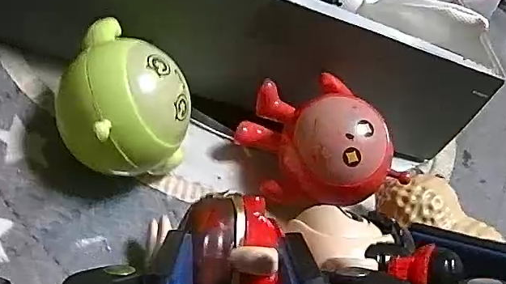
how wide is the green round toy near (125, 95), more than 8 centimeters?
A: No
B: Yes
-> A: No
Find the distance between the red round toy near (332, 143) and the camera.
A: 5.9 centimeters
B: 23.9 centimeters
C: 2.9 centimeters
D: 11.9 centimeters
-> B: 23.9 centimeters
